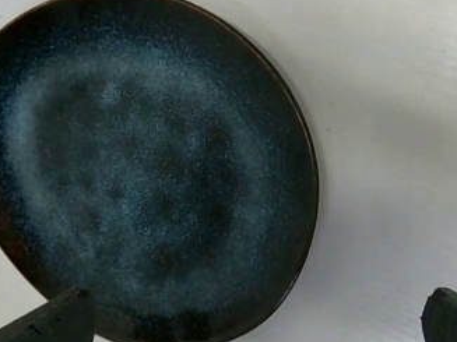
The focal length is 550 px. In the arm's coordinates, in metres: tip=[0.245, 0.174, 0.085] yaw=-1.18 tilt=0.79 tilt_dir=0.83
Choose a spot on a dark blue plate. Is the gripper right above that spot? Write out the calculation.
Dark blue plate: at (139, 154)
Where the gripper would land: (349, 236)
Gap right in the picture ~ -0.101 m
Gap up in the picture ~ 0.034 m
Picture right, in the arm's axes = (cos(yaw), sin(yaw)) = (cos(-1.18), sin(-1.18)) = (0.381, -0.925)
Picture up, in the arm's axes = (-sin(yaw), cos(yaw)) = (0.925, 0.381)
Move = gap right * picture right + gap up * picture up = -0.101 * (0.381, -0.925) + 0.034 * (0.925, 0.381) = (-0.007, 0.106) m
Target = tip + move = (0.245, 0.174) + (-0.007, 0.106) = (0.238, 0.280) m
Length of the move = sqrt((-0.007)**2 + 0.106**2) = 0.106 m
Lined up (within 0.02 m)? 0.106 >= 0.02, so no
